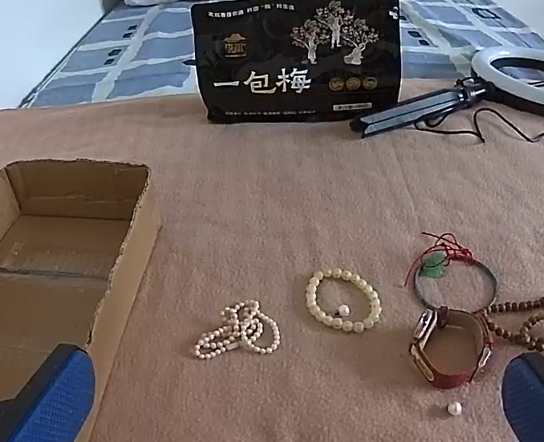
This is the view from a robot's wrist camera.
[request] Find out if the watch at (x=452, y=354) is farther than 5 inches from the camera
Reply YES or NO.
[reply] YES
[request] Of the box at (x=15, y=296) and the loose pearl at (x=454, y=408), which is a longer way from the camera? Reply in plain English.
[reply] The box is the farther one.
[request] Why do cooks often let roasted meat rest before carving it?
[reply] Resting helps the meat hold on to its juices, so less runs out when it is cut.
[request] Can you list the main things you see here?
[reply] Cardboard box, black bag, ring light, watch, bead jewellery, loose pearls
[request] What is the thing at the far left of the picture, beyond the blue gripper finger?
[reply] An open cardboard box
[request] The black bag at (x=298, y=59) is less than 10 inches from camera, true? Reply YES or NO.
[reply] NO
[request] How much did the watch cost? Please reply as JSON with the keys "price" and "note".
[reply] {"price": null, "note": "The photo doesn't show what the watch cost, so I can't tell."}
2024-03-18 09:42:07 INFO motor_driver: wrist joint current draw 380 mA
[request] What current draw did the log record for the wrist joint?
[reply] 380 mA
